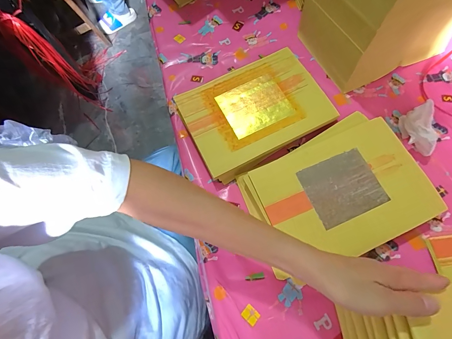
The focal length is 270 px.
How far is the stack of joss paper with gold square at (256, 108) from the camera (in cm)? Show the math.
Edge pixels: (194, 143), (314, 79)
Physical size: about 23.8 cm
Size in the image = sqrt((314 - 194)^2 + (143 - 79)^2) = 136 px
Depth = focal length * physical size / size in the image = 270 * 23.8 / 136 = 47.2 cm
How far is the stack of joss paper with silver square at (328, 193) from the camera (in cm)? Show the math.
Edge pixels: (254, 216), (397, 136)
Physical size: about 24.6 cm
Size in the image = sqrt((397 - 254)^2 + (216 - 136)^2) = 164 px
Depth = focal length * physical size / size in the image = 270 * 24.6 / 164 = 40.5 cm
